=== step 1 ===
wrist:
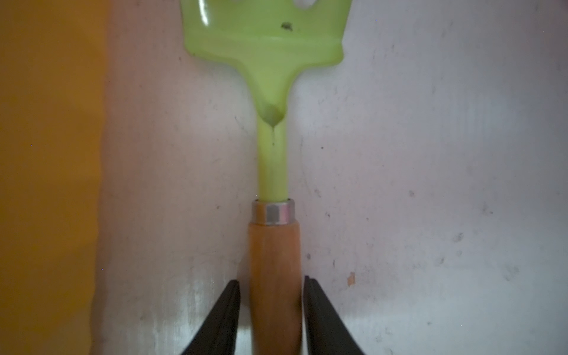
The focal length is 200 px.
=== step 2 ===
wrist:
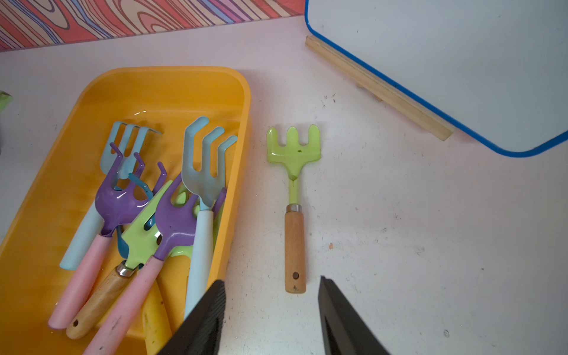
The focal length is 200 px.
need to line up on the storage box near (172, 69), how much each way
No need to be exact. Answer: 14 cm to the left, then 9 cm up
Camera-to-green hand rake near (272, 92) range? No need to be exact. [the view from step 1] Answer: about 9 cm
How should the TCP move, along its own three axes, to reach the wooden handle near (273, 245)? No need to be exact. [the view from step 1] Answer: 0 cm to the left, then 3 cm up, then 0 cm back
